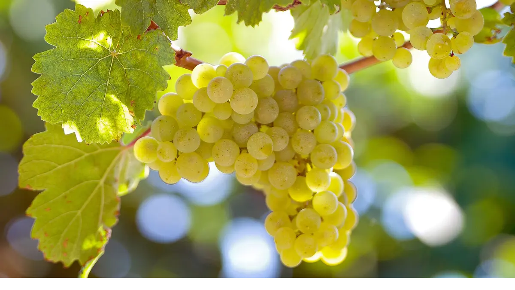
Prompt: closest to cam between the small leaf near (74, 192) and the grape bunch near (267, 145)?
Response: grape bunch

Prompt: Set the gripper width for the small leaf near (74, 192): how wide is it? (in inches)
Response: 3.1

Prompt: Judging by the image, how wide do you think the grape leaf near (98, 74) is? (in inches)
Response: 3.1

Prompt: How far is the grape leaf near (98, 74) from me, looking through this camera? (in inches)
Response: 13.1

Prompt: So how far is the grape bunch near (267, 145) from the small leaf near (74, 192)? (in inches)
Response: 6.0

